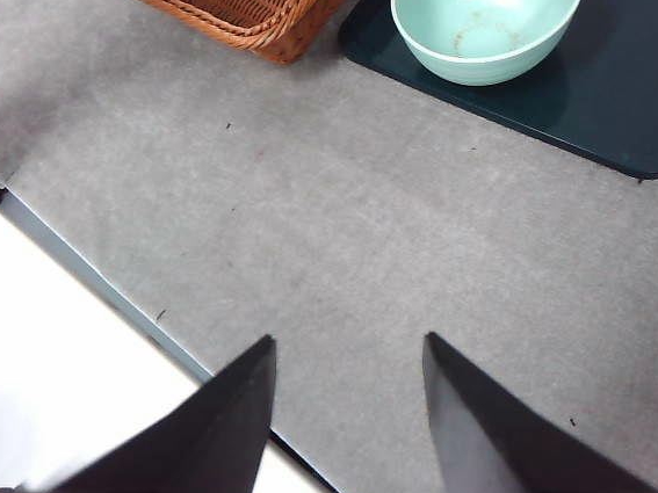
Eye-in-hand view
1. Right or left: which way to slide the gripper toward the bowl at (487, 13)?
Right
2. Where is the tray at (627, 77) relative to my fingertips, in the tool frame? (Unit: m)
0.185 m right, 0.038 m up and 0.256 m forward
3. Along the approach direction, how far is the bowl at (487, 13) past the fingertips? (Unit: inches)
12.4 in
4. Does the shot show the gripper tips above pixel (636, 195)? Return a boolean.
False
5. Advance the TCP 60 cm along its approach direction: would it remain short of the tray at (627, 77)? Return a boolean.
False
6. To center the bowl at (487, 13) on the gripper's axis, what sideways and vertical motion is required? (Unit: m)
0.104 m right and 0.078 m up
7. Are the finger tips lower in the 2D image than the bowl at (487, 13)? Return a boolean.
True
